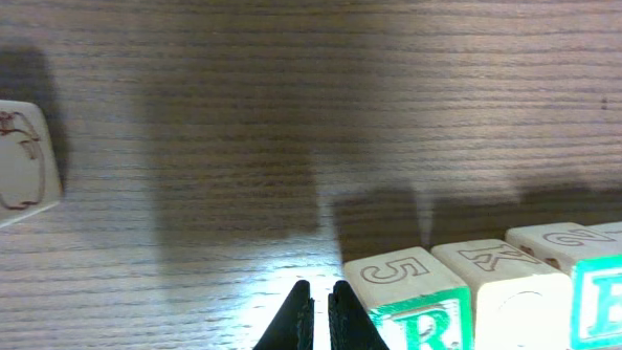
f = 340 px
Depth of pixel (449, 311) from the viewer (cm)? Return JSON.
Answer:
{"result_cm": 9.1}
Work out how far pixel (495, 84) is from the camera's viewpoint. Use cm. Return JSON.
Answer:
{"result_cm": 11.6}
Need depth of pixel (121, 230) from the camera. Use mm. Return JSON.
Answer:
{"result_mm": 107}
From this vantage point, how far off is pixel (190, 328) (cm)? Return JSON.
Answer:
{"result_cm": 11.5}
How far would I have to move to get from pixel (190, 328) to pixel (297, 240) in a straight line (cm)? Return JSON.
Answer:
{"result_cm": 4.7}
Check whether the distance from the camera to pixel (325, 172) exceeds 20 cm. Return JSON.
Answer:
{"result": false}
